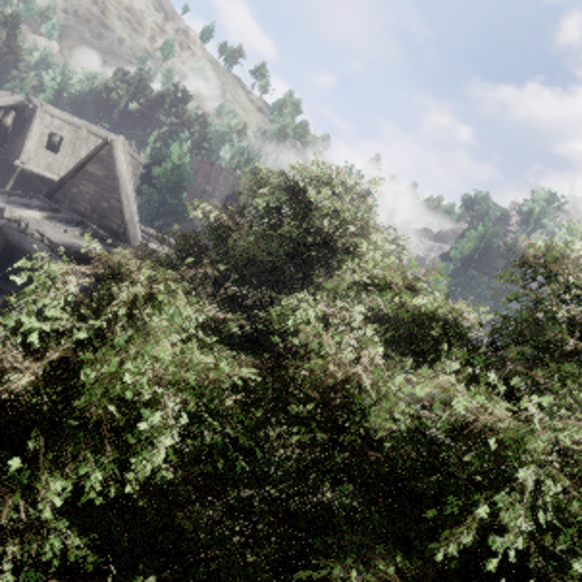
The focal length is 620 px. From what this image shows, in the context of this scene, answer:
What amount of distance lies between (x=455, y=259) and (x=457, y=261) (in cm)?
26

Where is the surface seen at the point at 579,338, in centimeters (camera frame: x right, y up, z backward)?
(299, -50, -644)

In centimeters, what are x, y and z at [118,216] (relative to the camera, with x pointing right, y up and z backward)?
(-551, 233, -1967)

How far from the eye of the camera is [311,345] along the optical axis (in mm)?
5244

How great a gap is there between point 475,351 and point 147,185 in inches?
1290

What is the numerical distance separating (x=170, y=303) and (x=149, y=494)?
1833 millimetres

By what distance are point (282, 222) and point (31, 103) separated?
22177 mm

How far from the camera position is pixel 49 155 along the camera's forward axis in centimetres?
3050

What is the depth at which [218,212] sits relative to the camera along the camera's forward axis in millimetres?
12162

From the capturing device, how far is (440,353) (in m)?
6.09

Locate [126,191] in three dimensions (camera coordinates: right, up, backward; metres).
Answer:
(-5.33, 3.16, -19.96)

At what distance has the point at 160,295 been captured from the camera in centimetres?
576

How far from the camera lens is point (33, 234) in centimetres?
1829

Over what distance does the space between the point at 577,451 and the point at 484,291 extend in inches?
1599

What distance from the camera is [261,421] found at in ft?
19.8

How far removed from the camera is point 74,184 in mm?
23112

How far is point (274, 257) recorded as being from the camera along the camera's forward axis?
482 inches
